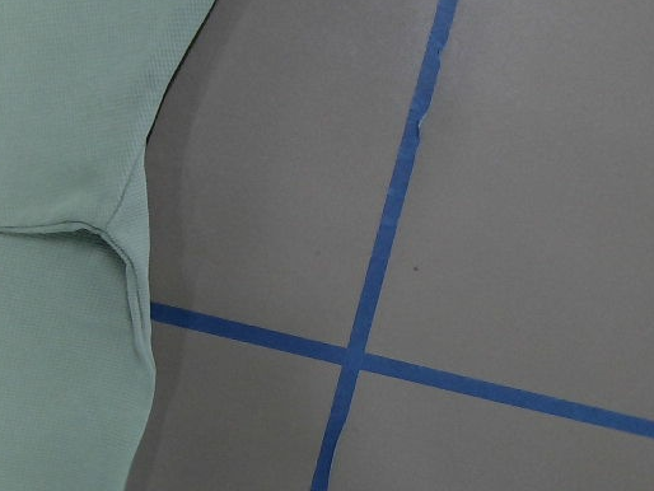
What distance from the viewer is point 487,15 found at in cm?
31.8

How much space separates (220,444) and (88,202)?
14.6cm

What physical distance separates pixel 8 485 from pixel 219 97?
236mm

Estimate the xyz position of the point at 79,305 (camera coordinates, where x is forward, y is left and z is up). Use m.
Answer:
(0.317, 0.130, -0.032)

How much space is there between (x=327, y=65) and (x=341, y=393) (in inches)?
7.06

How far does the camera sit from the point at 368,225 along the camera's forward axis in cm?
32.1

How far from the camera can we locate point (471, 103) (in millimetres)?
320

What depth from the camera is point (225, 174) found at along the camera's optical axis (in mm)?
319

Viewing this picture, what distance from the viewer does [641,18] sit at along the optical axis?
32.0cm

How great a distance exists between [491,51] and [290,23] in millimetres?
110

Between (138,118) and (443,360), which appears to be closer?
(138,118)

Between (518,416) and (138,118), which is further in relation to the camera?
(518,416)

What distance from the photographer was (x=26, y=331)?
0.32 metres

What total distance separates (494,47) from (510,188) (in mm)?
78

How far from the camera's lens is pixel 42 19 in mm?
312

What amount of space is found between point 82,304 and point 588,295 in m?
0.28

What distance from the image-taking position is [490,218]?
0.32m

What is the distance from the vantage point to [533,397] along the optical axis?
0.33 meters

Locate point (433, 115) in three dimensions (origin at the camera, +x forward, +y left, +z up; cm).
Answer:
(32.0, -5.8, 7.1)

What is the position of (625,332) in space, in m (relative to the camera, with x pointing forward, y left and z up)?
(0.327, -0.169, -0.050)
